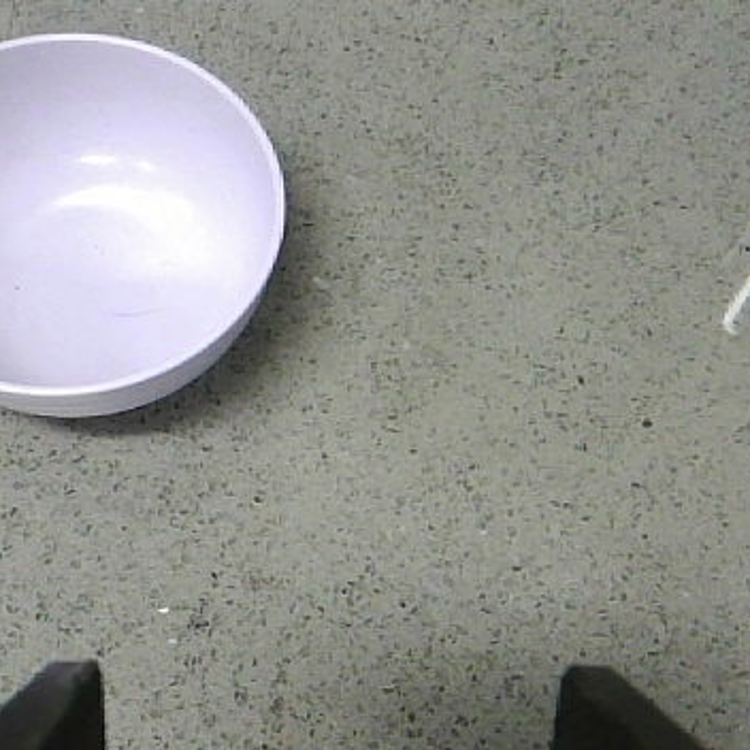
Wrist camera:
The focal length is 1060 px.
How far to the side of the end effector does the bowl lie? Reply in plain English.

Approximately 9.1 centimetres to the left.

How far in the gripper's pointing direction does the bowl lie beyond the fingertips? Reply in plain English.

Looks like 28.2 centimetres.

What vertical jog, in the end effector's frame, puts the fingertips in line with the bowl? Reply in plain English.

Nudge it 2.7 centimetres up.

